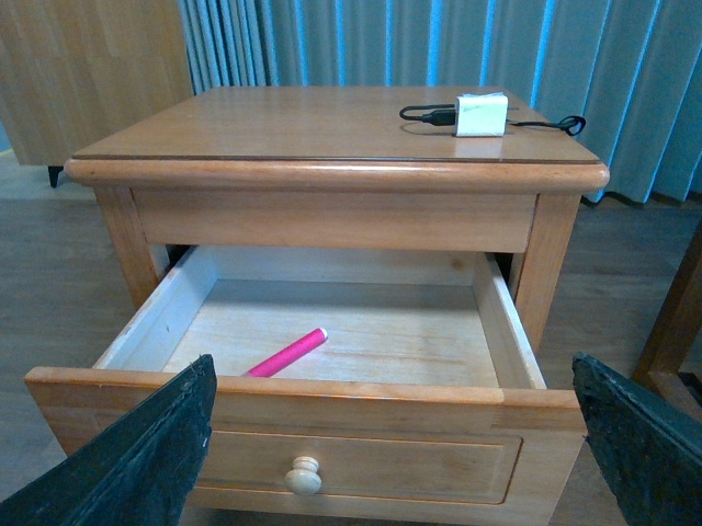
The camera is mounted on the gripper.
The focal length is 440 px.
How far is it from the fingertips to the pink marker at [287, 353]? [metres] Number only.
0.352
gripper has to go left to reach the open drawer at [330, 409]? Reply YES or NO.
YES
Distance between end-effector fingertips and the white charger block at [482, 115]? [metres] Number only.
0.386
Per the end effector's camera, does it need to go up or down to point at the open drawer at [330, 409]?
down
Tool tip moves 0.07 m along its heading. Still short of the open drawer at [330, 409] afterwards? Reply YES or NO.
YES
